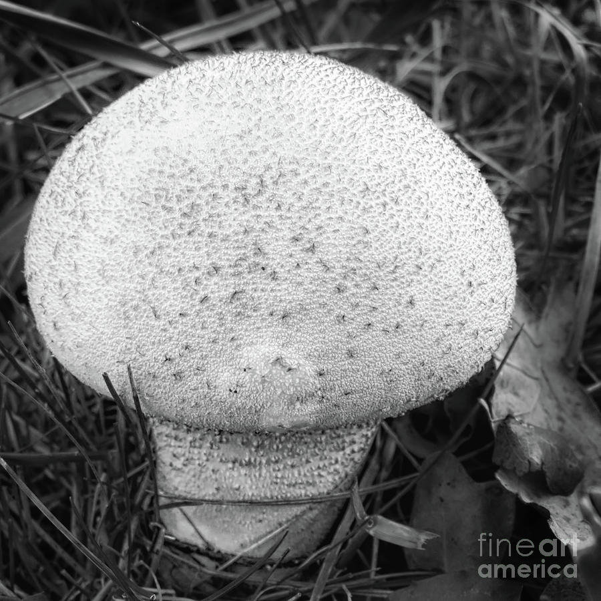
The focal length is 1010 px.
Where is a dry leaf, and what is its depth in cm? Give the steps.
Location: (537, 455)
Endpoints: (497, 431), (581, 479)
Size in pixels = √((581 - 497)² + (479 - 431)²) = 97 px
Real size ≈ 1.8 cm
Distance = focal length × real size / size in pixels = 1010 × 1.8 / 97 = 18.7 cm
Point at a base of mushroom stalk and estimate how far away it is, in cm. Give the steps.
Location: (256, 481)
Endpoints: (160, 491), (354, 475)
Size in pixels = √((354 - 160)² + (491 - 475)²) = 195 px
Real size ≈ 3.6 cm
Distance = focal length × real size / size in pixels = 1010 × 3.6 / 195 = 18.6 cm
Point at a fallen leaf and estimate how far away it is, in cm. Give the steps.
Location: (458, 518)
Endpoints: (450, 597), (458, 459)
Size in pixels = √((458 - 450)² + (597 - 459)²) = 138 px
Real size ≈ 2.5 cm
Distance = focal length × real size / size in pixels = 1010 × 2.5 / 138 = 18.3 cm
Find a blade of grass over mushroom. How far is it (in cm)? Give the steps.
Location: (146, 443)
Endpoints: (130, 365), (159, 519)
Size in pixels = √((159 - 130)² + (519 - 365)²) = 157 px
Real size ≈ 2.7 cm
Distance = focal length × real size / size in pixels = 1010 × 2.7 / 157 = 17.4 cm
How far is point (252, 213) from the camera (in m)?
0.157
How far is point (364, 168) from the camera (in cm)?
16.0
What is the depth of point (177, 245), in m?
0.157
